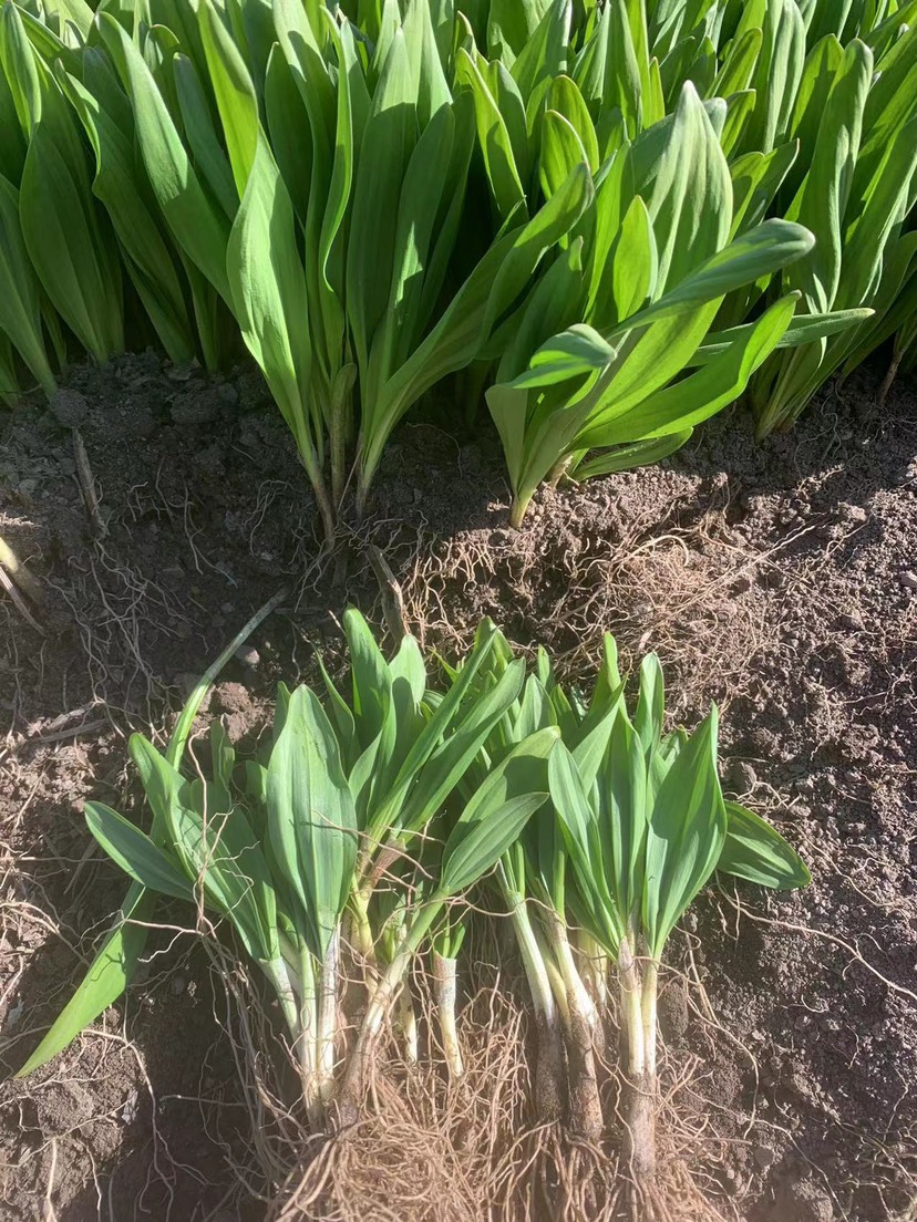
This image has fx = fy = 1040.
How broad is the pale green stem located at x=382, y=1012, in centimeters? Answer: roughly 1.1 cm
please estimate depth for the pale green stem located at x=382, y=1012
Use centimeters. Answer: Estimated at 55.3 cm.
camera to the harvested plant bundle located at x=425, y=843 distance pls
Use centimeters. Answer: Somewhere near 58.5 cm.
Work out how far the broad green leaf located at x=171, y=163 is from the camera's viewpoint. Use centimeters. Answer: Roughly 55.3 cm from the viewpoint.
